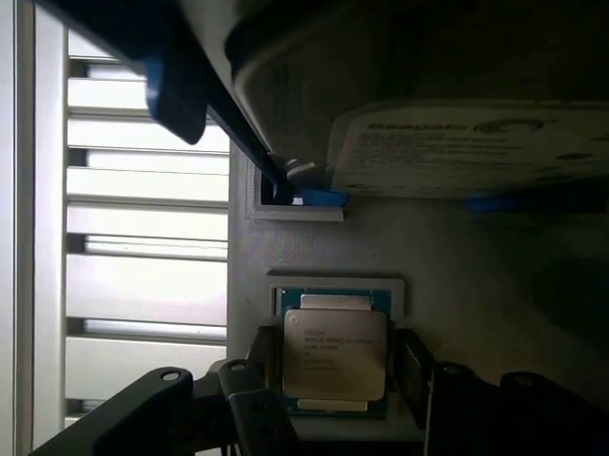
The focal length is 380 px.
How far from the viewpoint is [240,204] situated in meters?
0.163

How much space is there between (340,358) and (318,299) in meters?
0.025

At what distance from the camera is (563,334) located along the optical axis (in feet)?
0.526

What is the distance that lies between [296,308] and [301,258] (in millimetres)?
22

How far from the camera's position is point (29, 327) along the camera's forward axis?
0.583ft

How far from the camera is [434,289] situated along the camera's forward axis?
0.529 feet

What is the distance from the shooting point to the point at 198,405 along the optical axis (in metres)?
0.096

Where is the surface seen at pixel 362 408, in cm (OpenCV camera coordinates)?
(2.4, 7.2, 15.2)

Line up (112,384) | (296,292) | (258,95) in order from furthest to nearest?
(112,384) → (296,292) → (258,95)

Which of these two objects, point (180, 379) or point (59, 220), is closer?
point (180, 379)

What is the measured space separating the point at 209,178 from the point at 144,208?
0.112 ft

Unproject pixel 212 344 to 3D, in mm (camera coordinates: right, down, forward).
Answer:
(-42, 52, 173)

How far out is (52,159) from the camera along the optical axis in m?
0.172

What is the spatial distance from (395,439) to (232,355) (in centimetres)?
8.0

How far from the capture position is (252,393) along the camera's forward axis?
3.47 inches

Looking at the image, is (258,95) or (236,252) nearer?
(258,95)

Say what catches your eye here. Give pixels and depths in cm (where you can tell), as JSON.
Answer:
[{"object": "shallow holder", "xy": [334, 283], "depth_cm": 15.4}, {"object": "cpu", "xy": [334, 353], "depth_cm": 14.9}, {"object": "hard drive", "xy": [458, 153]}]

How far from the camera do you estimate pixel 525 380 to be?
9.7 centimetres
